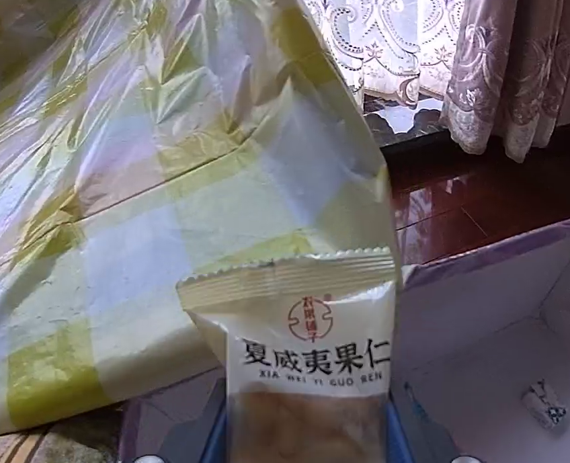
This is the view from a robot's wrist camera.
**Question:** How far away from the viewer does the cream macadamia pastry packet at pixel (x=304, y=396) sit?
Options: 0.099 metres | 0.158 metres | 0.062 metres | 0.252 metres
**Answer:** 0.099 metres

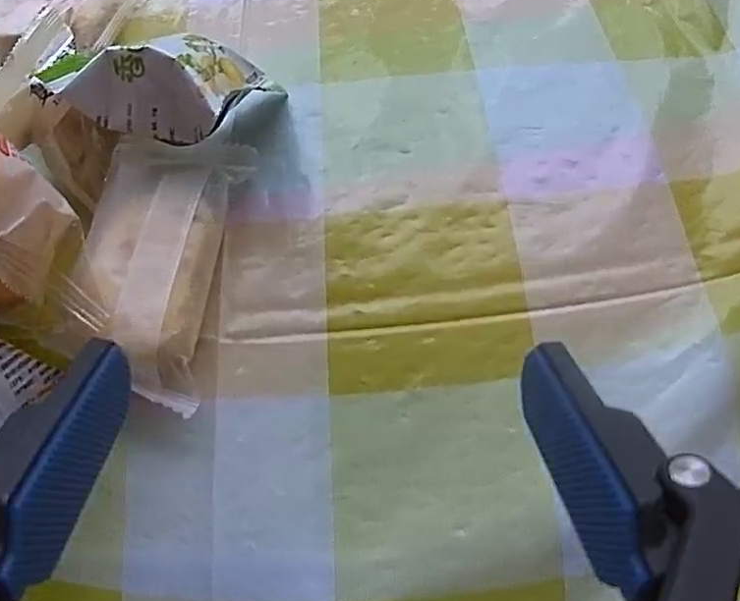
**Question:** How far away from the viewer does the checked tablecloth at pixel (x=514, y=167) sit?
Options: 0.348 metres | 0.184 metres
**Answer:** 0.184 metres

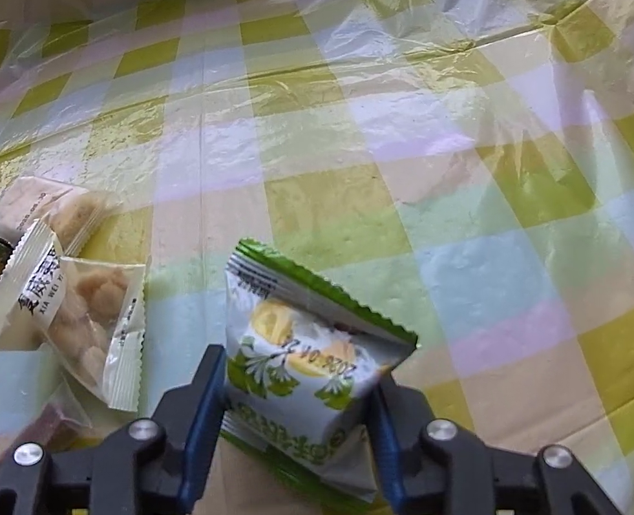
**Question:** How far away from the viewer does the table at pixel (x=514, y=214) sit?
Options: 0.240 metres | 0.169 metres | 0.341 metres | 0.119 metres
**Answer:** 0.169 metres

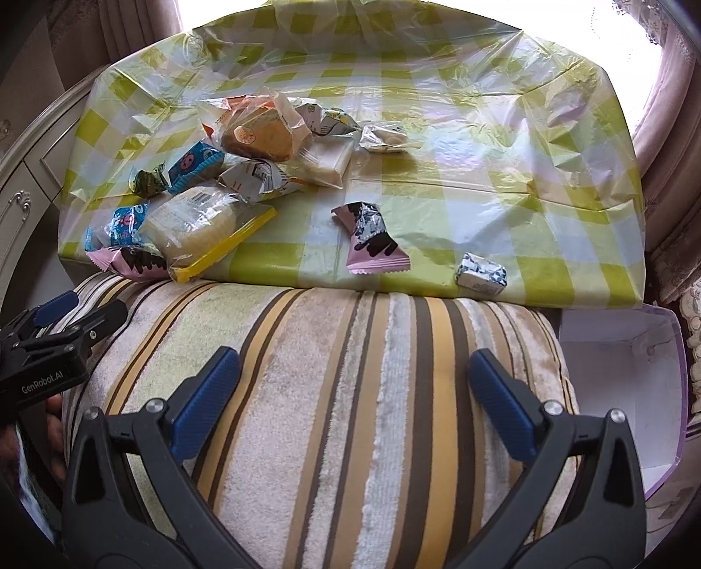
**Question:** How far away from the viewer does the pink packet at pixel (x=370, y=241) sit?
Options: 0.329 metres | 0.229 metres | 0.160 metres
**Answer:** 0.160 metres

